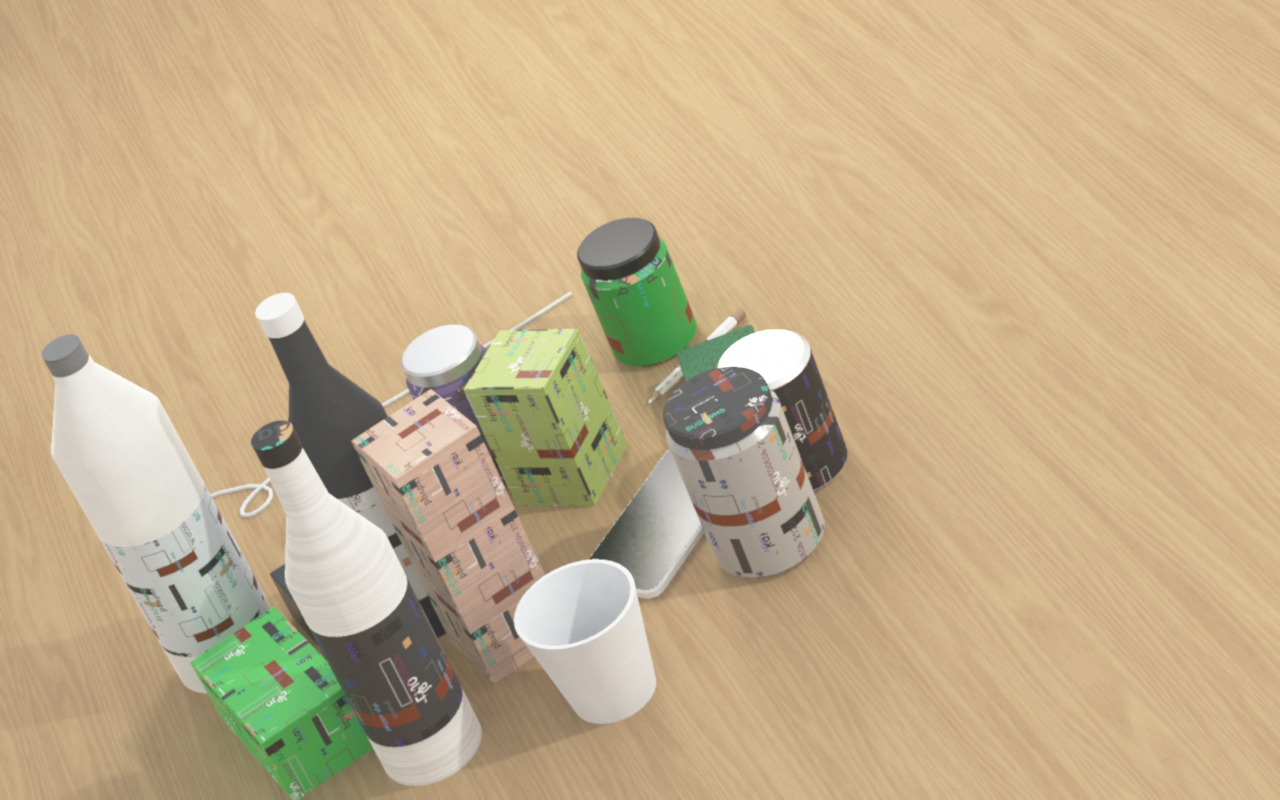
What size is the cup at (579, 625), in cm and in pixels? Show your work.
Real size ≈ 11.4 cm
Opposite edges: (566, 566), (601, 723)
Apparent size = √((601 - 566)² + (723 - 566)²) = 161 px
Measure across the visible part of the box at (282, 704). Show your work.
Real size ≈ 8.5 cm
Opposite edges: (237, 735), (331, 671)
Apparent size = √((331 - 237)² + (735 - 671)²) = 114 px
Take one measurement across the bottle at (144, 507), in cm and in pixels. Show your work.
Real size ≈ 8.6 cm
Opposite edges: (97, 535), (199, 476)
Apparent size = √((199 - 97)² + (535 - 476)²) = 118 px
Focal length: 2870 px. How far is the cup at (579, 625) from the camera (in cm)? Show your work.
Depth = focal length · real size / apparent size = 2870 · 11.4 / 161 = 203.2 cm
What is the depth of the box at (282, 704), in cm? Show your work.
Depth = focal length · real size / apparent size = 2870 · 8.5 / 114 = 214.0 cm
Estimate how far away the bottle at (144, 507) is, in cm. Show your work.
Depth = focal length · real size / apparent size = 2870 · 8.6 / 118 = 209.2 cm
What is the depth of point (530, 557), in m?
2.085
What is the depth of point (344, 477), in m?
2.083
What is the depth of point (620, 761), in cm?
200.6
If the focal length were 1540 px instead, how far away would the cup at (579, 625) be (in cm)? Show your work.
Depth = focal length · real size / apparent size = 1540 · 11.4 / 161 = 109.0 cm
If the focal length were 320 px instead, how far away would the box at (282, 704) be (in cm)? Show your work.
Depth = focal length · real size / apparent size = 320 · 8.5 / 114 = 23.9 cm
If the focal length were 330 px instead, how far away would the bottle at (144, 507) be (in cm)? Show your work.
Depth = focal length · real size / apparent size = 330 · 8.6 / 118 = 24.1 cm
